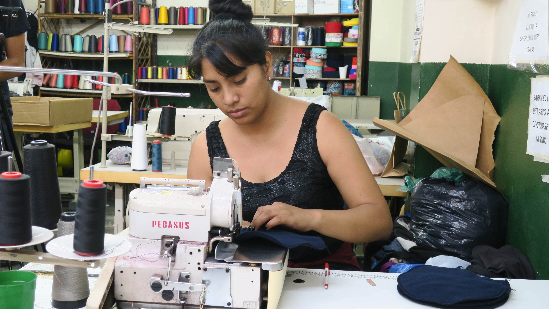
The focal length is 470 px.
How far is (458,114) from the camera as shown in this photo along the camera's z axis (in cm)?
205

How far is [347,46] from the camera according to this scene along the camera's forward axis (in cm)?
568

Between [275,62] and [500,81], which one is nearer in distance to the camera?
[500,81]

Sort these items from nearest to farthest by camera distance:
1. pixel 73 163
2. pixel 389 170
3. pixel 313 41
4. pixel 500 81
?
pixel 500 81 → pixel 389 170 → pixel 73 163 → pixel 313 41

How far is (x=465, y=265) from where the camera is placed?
165 centimetres

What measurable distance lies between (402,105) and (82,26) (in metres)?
5.68

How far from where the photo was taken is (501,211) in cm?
184

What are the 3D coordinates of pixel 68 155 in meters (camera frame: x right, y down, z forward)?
(-1.98, 0.01, 4.48)

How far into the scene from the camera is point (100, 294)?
2.99ft

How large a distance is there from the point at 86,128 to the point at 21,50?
2.85 metres

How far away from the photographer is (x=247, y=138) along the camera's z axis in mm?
1507

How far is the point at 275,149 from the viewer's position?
1453 millimetres

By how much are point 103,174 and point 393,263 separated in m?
1.52

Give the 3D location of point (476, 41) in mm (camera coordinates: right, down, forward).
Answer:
(949, -533, 2198)

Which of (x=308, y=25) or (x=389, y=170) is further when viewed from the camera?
(x=308, y=25)

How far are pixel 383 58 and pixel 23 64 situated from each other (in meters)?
3.83

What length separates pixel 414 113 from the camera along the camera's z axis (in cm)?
221

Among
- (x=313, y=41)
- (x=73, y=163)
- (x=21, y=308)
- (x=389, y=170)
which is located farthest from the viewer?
(x=313, y=41)

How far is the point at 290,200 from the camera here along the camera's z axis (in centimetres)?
140

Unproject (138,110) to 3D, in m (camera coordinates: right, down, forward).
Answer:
(-1.90, -0.61, 6.52)

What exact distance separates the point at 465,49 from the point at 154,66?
16.6 feet

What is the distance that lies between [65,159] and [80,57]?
273 cm

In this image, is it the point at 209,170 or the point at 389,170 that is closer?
the point at 209,170
